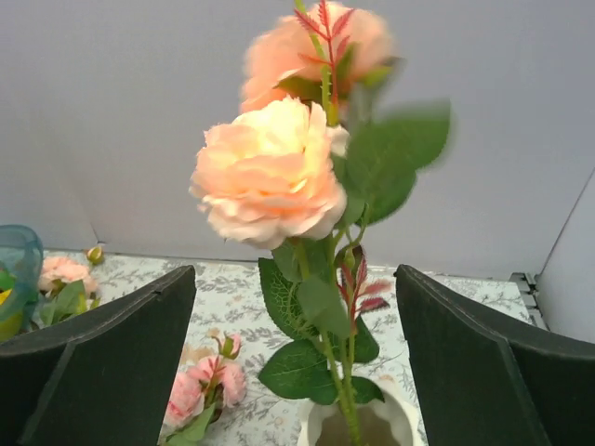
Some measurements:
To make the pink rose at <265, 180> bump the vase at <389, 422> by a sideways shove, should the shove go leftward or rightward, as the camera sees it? rightward
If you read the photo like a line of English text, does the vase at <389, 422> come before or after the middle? after
